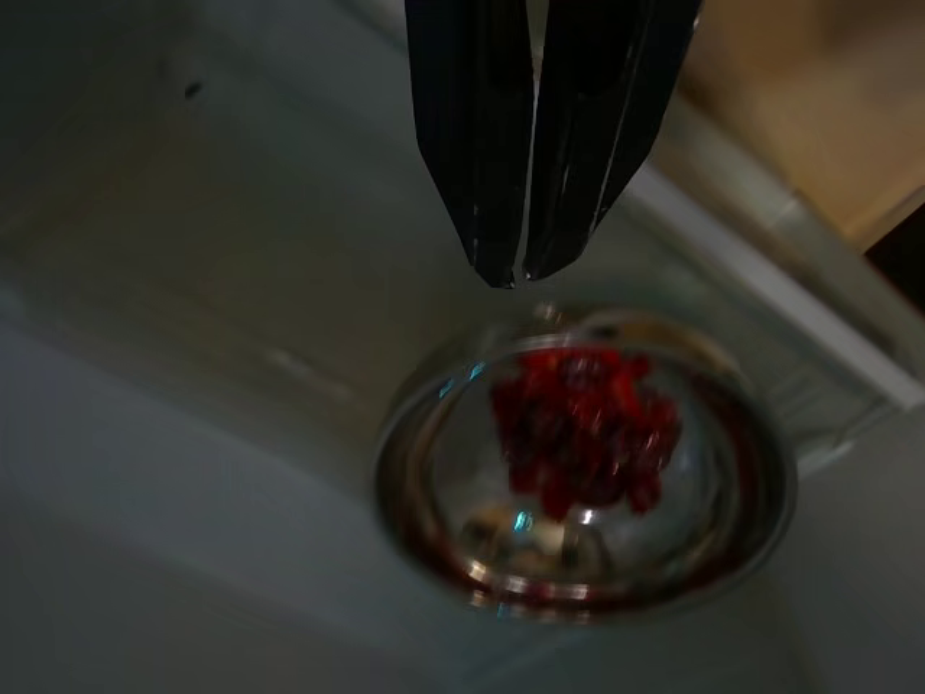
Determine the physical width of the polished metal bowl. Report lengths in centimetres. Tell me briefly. Maybe 17 centimeters.
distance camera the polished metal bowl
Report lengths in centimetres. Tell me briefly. About 28 centimeters.
